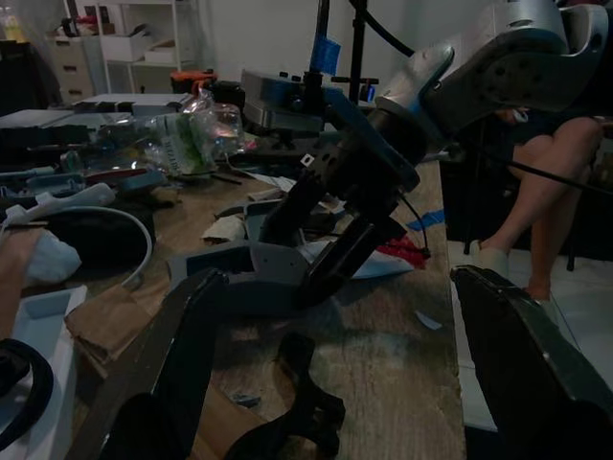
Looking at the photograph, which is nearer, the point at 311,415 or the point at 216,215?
the point at 311,415

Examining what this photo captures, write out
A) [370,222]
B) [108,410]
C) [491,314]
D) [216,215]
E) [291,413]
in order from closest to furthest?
[108,410]
[491,314]
[291,413]
[370,222]
[216,215]

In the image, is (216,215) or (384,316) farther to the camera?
(216,215)

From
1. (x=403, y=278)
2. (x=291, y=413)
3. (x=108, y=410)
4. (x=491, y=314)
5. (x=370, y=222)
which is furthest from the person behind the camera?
(x=403, y=278)

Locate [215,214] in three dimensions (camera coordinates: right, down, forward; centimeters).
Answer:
(-9.9, -1.4, 40.3)

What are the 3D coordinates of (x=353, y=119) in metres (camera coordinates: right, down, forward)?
(0.024, -0.063, 0.226)

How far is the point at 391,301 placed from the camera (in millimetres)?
286

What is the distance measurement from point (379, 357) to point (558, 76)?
0.197m

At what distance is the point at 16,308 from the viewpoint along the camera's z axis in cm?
22.9

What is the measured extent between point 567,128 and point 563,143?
0.051 metres

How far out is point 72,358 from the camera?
0.207 m

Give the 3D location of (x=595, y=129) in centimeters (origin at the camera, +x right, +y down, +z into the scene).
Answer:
(83.4, -28.9, 114.7)

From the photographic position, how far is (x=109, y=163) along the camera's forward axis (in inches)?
17.81

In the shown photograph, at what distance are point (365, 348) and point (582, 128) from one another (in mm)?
1247

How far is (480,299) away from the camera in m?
0.094

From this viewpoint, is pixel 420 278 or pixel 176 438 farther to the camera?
pixel 420 278

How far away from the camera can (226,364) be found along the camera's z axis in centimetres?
22.9

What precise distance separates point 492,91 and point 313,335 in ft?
0.627

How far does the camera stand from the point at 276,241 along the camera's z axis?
0.301m

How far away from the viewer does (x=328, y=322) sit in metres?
0.264

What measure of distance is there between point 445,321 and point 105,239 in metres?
0.261

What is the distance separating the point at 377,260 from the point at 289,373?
140 millimetres

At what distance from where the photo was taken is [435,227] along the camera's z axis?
39.5 centimetres
